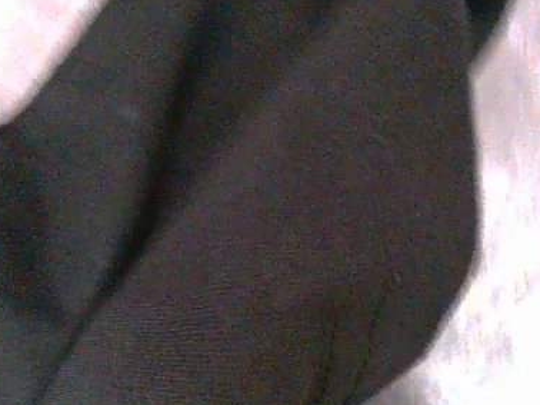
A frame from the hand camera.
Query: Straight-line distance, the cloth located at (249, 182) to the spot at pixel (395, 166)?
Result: 3.0cm
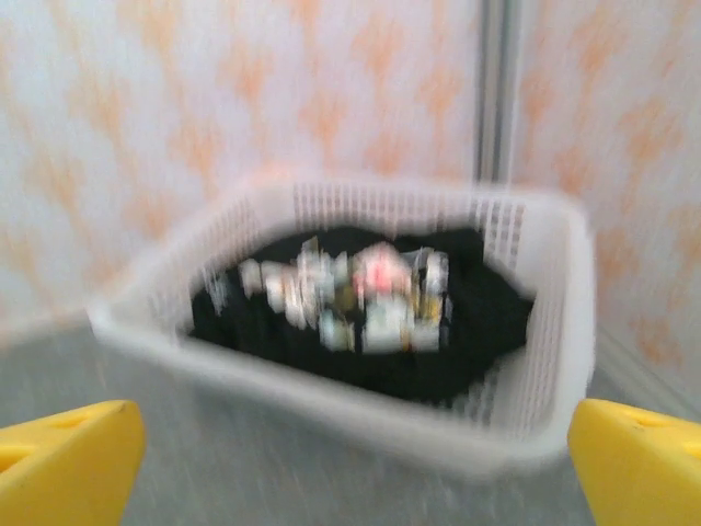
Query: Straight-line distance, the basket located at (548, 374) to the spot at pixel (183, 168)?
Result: 40.5cm
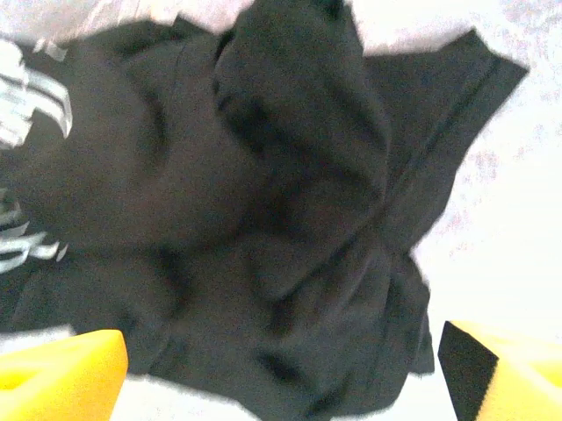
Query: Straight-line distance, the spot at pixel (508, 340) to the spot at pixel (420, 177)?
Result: 15.3cm
